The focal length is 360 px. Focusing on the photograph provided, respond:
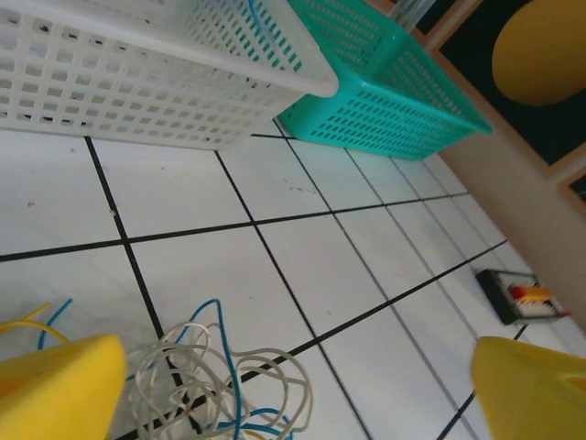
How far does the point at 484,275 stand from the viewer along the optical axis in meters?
0.444

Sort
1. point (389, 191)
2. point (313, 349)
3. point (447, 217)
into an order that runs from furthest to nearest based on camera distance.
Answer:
1. point (447, 217)
2. point (389, 191)
3. point (313, 349)

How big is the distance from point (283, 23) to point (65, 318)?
26.9cm

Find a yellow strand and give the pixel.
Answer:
(23, 323)

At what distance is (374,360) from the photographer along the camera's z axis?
0.271 m

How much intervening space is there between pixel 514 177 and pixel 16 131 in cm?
71.0

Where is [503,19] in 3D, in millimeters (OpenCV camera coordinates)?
(377, -360, 638)

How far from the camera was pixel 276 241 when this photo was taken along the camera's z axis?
0.287m

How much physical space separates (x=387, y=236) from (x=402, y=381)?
158 millimetres

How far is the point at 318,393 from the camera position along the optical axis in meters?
0.227

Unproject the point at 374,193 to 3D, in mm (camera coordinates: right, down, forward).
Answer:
(99, -33, 430)

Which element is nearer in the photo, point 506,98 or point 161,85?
point 161,85

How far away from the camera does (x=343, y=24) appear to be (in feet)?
1.802

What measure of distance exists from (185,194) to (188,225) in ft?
0.092

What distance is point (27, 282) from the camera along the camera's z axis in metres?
0.173

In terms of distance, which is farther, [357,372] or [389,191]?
[389,191]

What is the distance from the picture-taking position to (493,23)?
64.8 centimetres

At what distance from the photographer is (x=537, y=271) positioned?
0.629 m
